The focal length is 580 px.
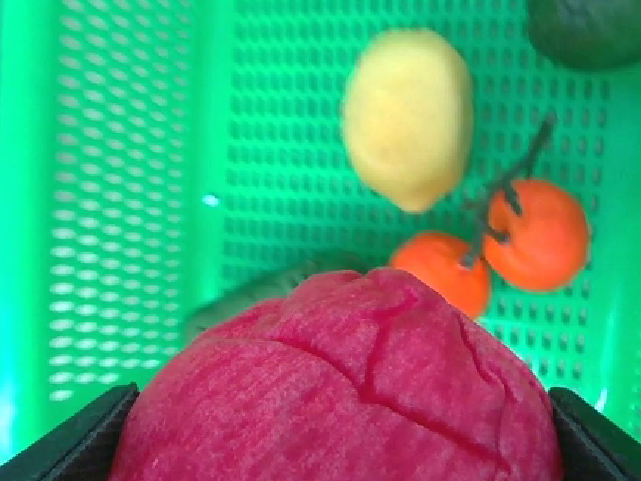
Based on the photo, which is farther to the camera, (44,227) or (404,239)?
(404,239)

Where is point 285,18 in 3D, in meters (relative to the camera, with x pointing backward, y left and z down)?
(-0.272, 0.017, -0.105)

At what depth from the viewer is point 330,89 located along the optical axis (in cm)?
26.9

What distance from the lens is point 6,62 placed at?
0.680ft

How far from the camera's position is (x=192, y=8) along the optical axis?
27.2 centimetres

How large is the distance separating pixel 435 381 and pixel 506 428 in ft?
0.039

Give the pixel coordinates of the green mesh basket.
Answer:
[114, 95]

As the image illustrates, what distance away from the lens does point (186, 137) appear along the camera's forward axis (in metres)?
0.278

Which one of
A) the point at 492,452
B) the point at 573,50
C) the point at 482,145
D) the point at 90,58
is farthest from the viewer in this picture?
the point at 482,145

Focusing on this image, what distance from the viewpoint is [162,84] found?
0.863 ft

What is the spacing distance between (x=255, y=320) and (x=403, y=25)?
19.5 cm

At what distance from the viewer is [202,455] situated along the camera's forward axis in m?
0.079

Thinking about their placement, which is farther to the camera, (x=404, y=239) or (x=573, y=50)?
(x=404, y=239)

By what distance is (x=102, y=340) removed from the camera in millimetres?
251

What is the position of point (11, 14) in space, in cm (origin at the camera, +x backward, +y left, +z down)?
(-20.5, 11.1, -8.1)

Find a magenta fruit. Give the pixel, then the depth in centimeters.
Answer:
(333,441), 7.9 centimeters

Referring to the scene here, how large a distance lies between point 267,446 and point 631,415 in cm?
20.7

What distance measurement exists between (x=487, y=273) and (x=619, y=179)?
67 mm

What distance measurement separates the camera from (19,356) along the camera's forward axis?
0.221 metres
